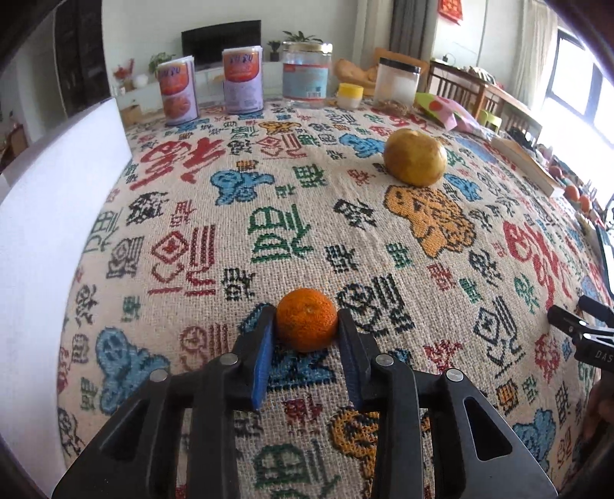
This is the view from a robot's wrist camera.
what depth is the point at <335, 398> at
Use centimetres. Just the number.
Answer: 10.1
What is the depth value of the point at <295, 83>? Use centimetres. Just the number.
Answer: 32.7
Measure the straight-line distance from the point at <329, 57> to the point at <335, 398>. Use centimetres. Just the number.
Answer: 45.7
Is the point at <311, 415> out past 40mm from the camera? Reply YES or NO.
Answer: YES
